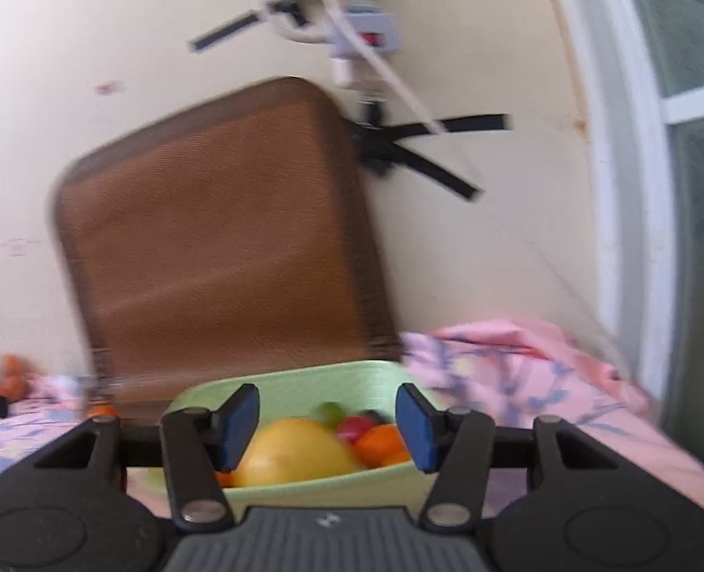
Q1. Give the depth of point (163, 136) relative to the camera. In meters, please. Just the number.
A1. 0.403

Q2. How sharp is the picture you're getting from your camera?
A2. Somewhat blurry

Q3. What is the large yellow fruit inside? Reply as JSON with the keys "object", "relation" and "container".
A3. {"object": "large yellow fruit", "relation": "in", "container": "light green bowl"}

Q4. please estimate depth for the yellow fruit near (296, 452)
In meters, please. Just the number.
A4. 0.192

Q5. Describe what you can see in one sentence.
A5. Beyond my black gripper with blue finger pads, a light green container of colourful fruit sits in front of a brown panel with dark edging, with pink patterned fabric beside it and a pale wall behind.

